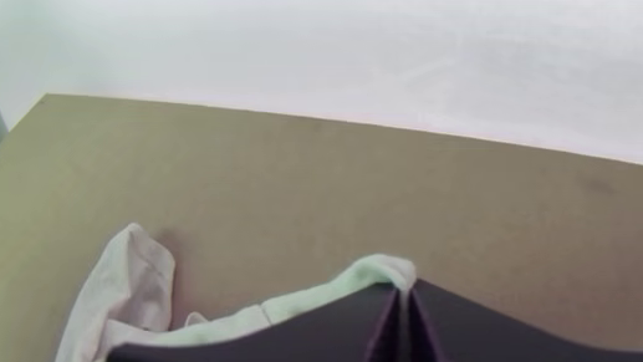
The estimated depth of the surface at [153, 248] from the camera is 36.9 centimetres.
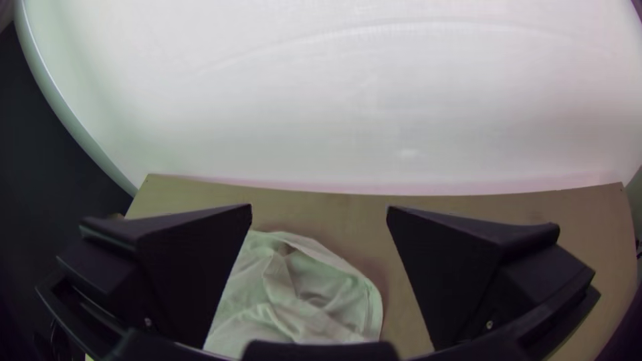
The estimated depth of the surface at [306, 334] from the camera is 21.4 centimetres.
